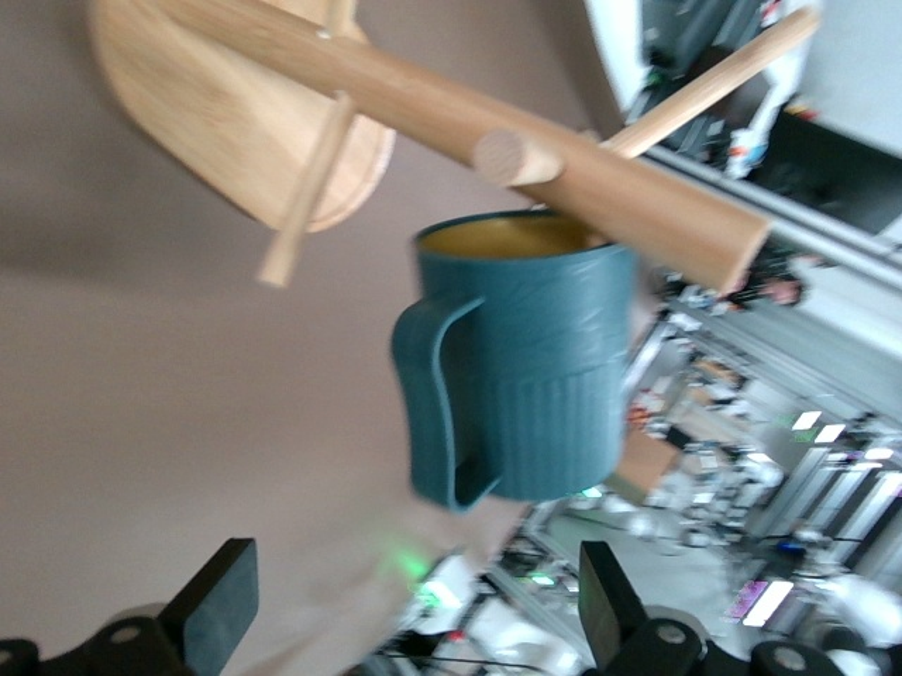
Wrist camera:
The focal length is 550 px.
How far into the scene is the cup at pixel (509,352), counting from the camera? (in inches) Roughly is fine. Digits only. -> 7
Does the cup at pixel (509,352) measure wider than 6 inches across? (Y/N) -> N
